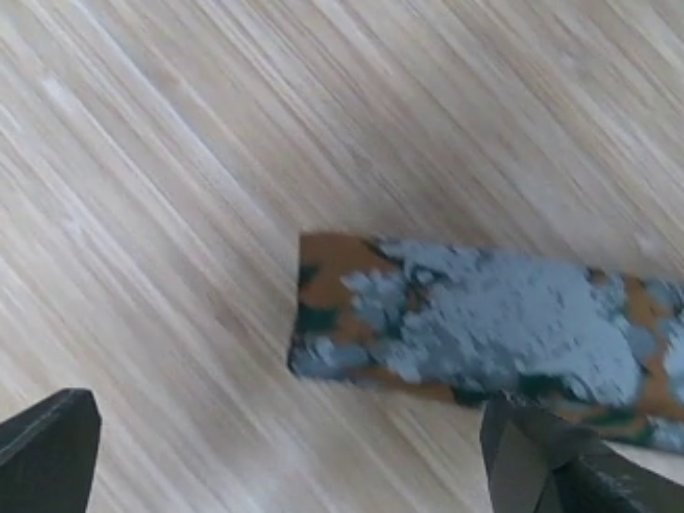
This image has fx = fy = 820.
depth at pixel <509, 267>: 19cm
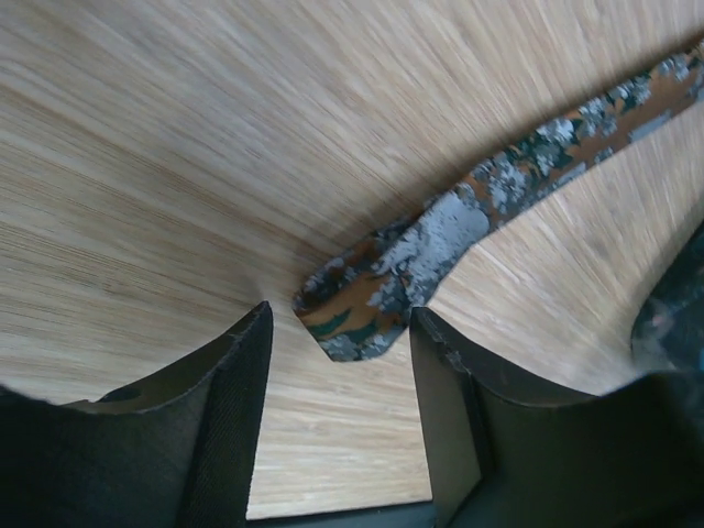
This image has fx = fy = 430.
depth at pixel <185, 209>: 12cm
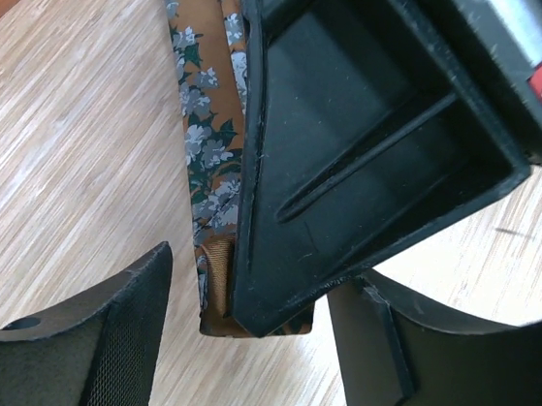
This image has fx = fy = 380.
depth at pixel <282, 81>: 8cm
